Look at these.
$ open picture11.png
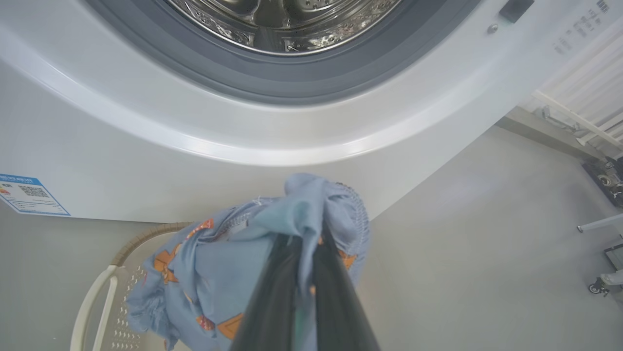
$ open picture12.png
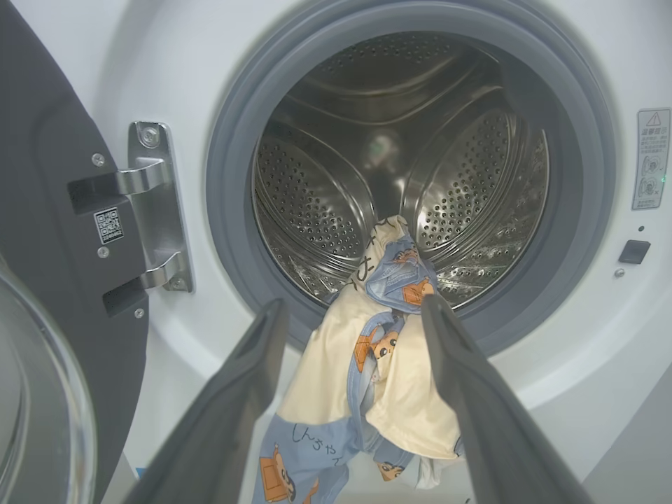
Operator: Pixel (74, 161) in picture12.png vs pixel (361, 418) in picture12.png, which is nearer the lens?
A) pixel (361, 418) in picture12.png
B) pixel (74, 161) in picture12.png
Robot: B) pixel (74, 161) in picture12.png
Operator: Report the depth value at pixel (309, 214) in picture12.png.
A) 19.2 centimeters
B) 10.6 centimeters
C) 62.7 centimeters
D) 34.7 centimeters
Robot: C) 62.7 centimeters
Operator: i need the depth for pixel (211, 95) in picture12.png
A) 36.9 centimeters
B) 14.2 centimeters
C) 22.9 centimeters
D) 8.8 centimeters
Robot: C) 22.9 centimeters
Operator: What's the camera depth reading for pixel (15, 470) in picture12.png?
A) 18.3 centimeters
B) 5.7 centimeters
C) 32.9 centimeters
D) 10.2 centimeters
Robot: A) 18.3 centimeters
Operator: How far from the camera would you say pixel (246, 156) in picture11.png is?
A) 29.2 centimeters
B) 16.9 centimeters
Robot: A) 29.2 centimeters
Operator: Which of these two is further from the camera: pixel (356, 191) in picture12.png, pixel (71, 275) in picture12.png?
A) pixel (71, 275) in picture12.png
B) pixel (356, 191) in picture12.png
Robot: B) pixel (356, 191) in picture12.png
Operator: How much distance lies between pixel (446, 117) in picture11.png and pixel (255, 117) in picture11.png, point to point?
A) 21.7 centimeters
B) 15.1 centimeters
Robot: A) 21.7 centimeters
